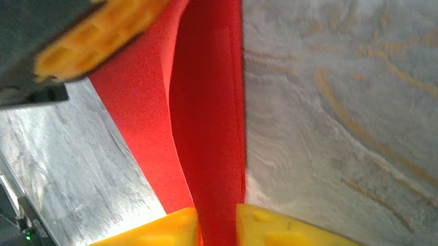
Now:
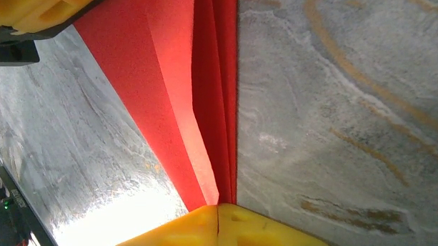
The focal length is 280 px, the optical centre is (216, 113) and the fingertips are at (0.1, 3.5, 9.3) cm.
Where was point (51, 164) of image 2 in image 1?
[74, 196]
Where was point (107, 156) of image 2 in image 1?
[132, 193]
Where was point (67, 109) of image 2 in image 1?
[93, 147]
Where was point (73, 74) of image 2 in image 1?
[101, 116]
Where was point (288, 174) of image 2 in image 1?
[306, 217]
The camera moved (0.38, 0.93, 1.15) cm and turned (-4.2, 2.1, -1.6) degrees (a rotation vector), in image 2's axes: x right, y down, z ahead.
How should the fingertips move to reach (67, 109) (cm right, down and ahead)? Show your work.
Match in image 1: (93, 147)
Lens distortion: small
With the camera's turn undone = (93, 147) rotated by (4.2, -2.1, 1.6) degrees = (81, 123)
Disparity in x = 81 - 67 = 14 px
Pixels from centre = 81 - 216 = -135 px
Depth = (focal length · move right - pixels from centre · move ahead) / disparity = (280 · 0.38 - (-135) · 1.15) / 14 = (106.4 - (-155.25)) / 14 = 261.65 / 14 = 18.7 cm
Right of the camera = (x - centre x) · depth / focal length = (67 - 216) · 18.7 / 280 = -10.0 cm
Down from the camera = (y - centre y) · depth / focal length = (109 - 113) · 18.7 / 280 = -0.3 cm
Offset = (right, down, depth) - fingertips = (-10.0, -0.3, 18.7) - (0.1, 3.5, 9.3) = (-10.1, -3.8, 9.4) cm
Between the fingers? no
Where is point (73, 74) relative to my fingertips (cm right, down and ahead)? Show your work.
Match in image 1: (101, 116)
Lens distortion: small
With the camera's turn undone = (101, 116) rotated by (4.2, -2.1, 1.6) degrees = (89, 92)
Disparity in y = 92 - 74 = 18 px
Pixels from centre = 92 - 113 = -21 px
Depth = (focal length · move down - pixels from centre · move ahead) / disparity = (280 · 0.93 - (-21) · 1.15) / 18 = (260.4 - (-24.15)) / 18 = 284.55 / 18 = 15.8 cm
Right of the camera = (x - centre x) · depth / focal length = (73 - 216) · 15.8 / 280 = -8.1 cm
Down from the camera = (y - centre y) · depth / focal length = (74 - 113) · 15.8 / 280 = -2.2 cm
Offset = (right, down, depth) - fingertips = (-8.1, -2.2, 15.8) - (0.1, 3.5, 9.3) = (-8.2, -5.7, 6.5) cm
Between the fingers? no
